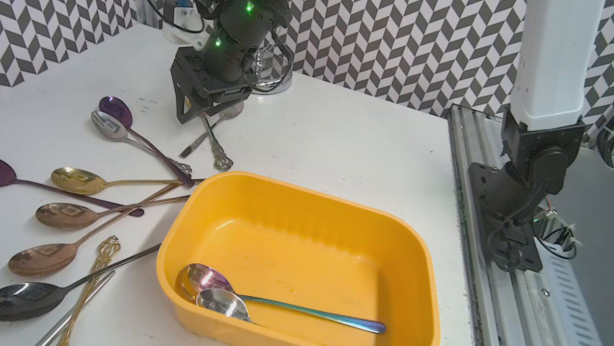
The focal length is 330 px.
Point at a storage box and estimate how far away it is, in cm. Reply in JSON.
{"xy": [301, 247], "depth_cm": 38.2}
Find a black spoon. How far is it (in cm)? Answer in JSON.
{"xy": [19, 301], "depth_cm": 28.1}
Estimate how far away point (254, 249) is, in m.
0.372
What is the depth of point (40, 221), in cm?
36.1
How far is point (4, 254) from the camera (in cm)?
32.9
